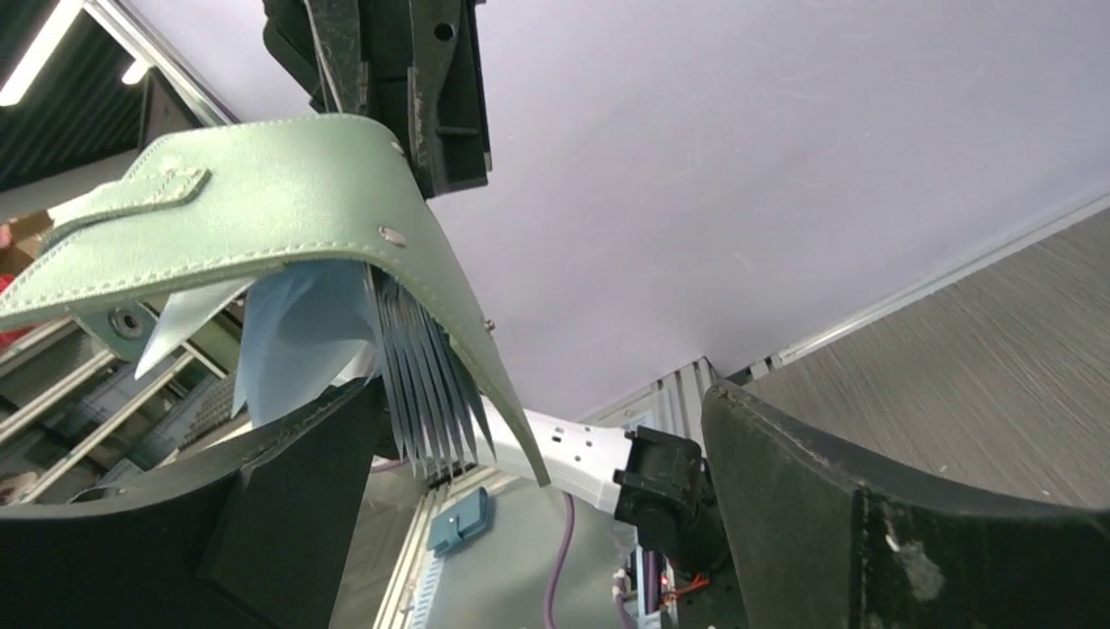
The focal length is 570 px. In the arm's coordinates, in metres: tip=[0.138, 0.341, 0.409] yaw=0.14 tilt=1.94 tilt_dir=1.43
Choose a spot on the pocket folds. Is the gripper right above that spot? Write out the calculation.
Pocket folds: pixel (426, 387)
Spot straight below the gripper: below the image
Gap right in the image ≈ -0.019 m
Gap up in the image ≈ -0.006 m, after correcting for the viewing angle (in raw pixels, the point is above the landing spot)
Image right, in the arm's axes = (cos(yaw), sin(yaw)) = (cos(0.14), sin(0.14)) = (0.990, 0.140)
Image up, in the arm's axes = (-sin(yaw), cos(yaw)) = (-0.140, 0.990)
Move = gap right × image right + gap up × image up = -0.019 × (0.990, 0.140) + (-0.006) × (-0.140, 0.990) = (-0.018, -0.009) m
Goal = tip + move = (0.138, 0.341) + (-0.018, -0.009) = (0.120, 0.332) m
Length of the move = √((-0.018)² + (-0.009)²) = 0.02012 m
Lined up (within 0.02 m)? 0.02012 ≥ 0.02, so no
